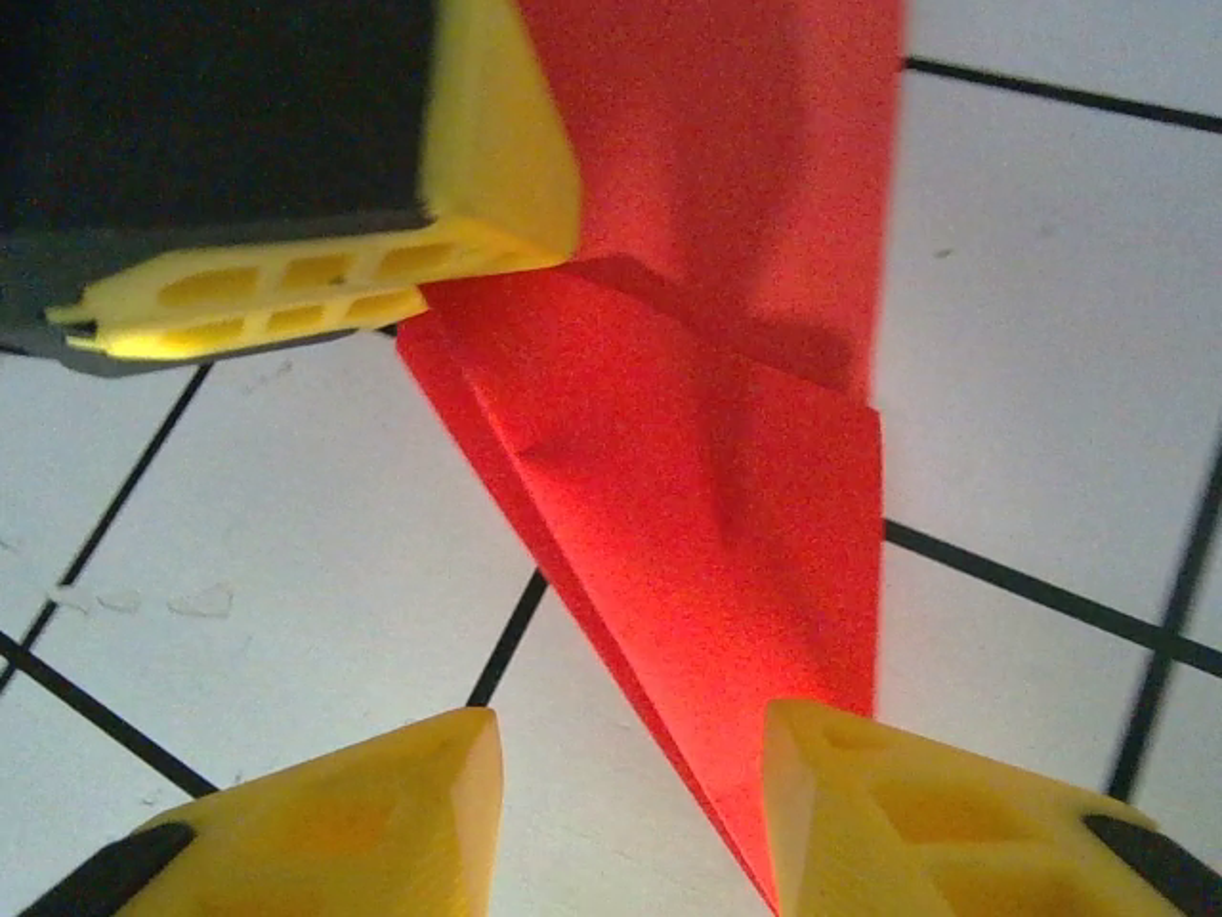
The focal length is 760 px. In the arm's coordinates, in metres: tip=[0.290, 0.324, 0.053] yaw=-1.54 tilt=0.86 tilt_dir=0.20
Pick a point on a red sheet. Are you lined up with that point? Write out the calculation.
Red sheet: pixel (711, 606)
Spot straight below the gripper: (672, 750)
Error right in the picture ≈ 0.009 m
Error up in the picture ≈ 0.023 m
Picture right, in the arm's axes = (cos(yaw), sin(yaw)) = (cos(-1.54), sin(-1.54)) = (0.031, -1.000)
Picture up, in the arm's axes = (-sin(yaw), cos(yaw)) = (1.000, 0.031)
Move = error right × picture right + error up × picture up = 0.009 × (0.031, -1.000) + 0.023 × (1.000, 0.031) = (0.023, -0.008) m
New position = tip + move = (0.290, 0.324) + (0.023, -0.008) = (0.313, 0.316) m
Distance to move = √(0.023² + (-0.008)²) = 0.024 m
Lined up (within 0.02 m)? 0.024 ≥ 0.02, so no
